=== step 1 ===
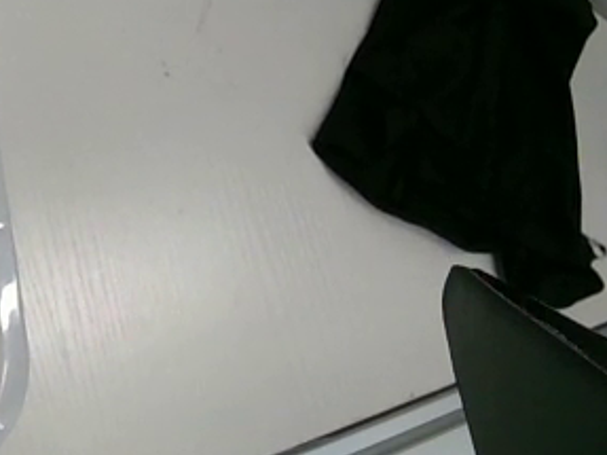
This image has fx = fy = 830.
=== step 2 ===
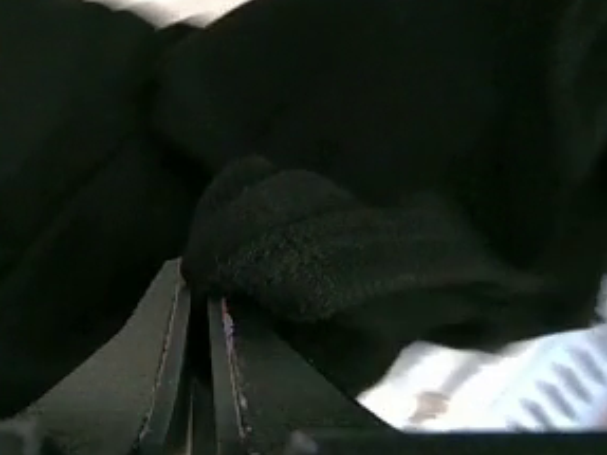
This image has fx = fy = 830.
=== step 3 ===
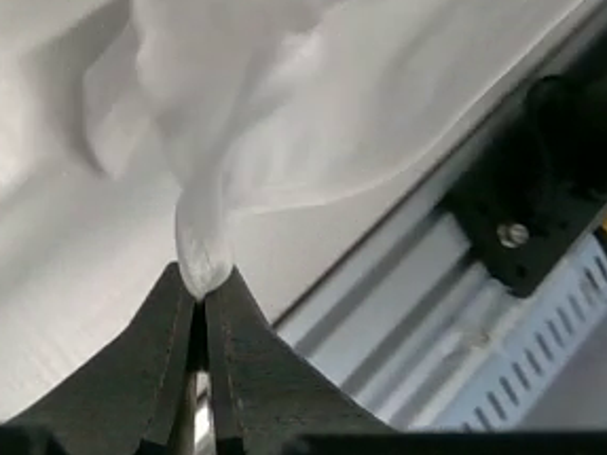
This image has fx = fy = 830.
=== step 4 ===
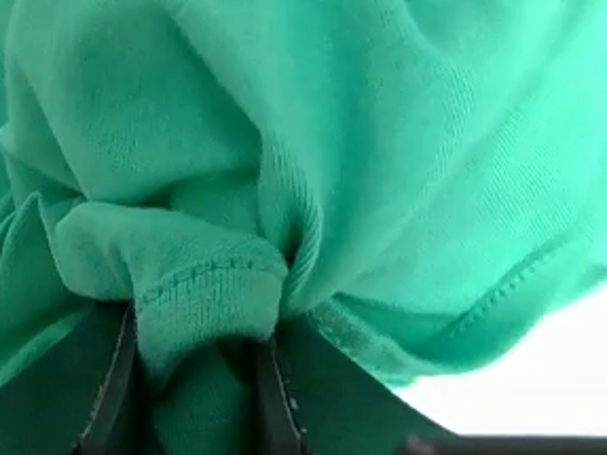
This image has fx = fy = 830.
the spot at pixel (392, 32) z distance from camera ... 13.8 cm
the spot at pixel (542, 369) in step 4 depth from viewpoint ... 24.4 cm
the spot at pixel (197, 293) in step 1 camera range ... 41.8 cm
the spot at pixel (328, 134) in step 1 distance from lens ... 47.0 cm
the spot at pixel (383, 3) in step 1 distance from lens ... 51.1 cm
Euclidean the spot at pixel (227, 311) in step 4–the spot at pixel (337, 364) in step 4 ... 1.5 cm
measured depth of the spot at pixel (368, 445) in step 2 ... 3.5 cm
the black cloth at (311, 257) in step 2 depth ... 13.6 cm
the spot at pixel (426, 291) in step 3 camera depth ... 41.3 cm
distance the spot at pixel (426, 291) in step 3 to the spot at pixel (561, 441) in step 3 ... 38.1 cm
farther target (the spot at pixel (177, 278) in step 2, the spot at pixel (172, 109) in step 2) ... the spot at pixel (172, 109) in step 2
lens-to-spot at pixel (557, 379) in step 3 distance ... 45.9 cm
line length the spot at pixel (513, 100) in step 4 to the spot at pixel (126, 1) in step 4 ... 7.6 cm
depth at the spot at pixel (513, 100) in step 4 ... 15.7 cm
